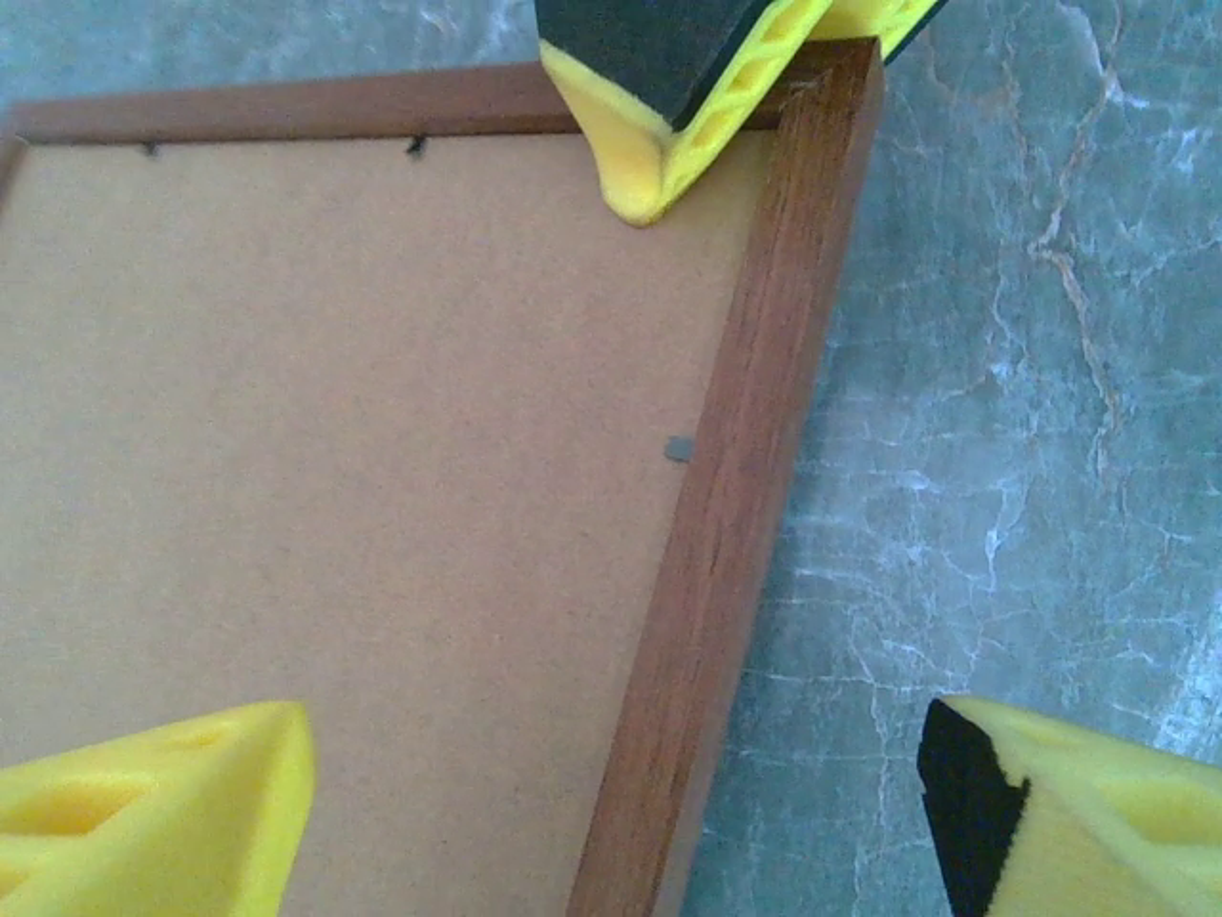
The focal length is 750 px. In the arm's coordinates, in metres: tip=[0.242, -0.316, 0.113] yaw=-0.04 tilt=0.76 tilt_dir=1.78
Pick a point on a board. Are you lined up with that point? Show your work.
Board: pixel (342, 419)
Where the gripper would land, going straight down: (673, 718)
Offset right in the picture ~ -0.095 m
Offset up in the picture ~ 0.076 m
Picture right, in the arm's axes = (cos(yaw), sin(yaw)) = (cos(-0.04), sin(-0.04)) = (0.999, -0.040)
Picture up, in the arm's axes = (-sin(yaw), cos(yaw)) = (0.040, 0.999)
Move = offset right * picture right + offset up * picture up = -0.095 * (0.999, -0.040) + 0.076 * (0.040, 0.999) = (-0.092, 0.080) m
Goal = tip + move = (0.242, -0.316) + (-0.092, 0.080) = (0.150, -0.236) m
Distance to move = sqrt((-0.092)**2 + 0.080**2) = 0.122 m
Lined up (within 0.02 m)? 0.122 >= 0.02, so no
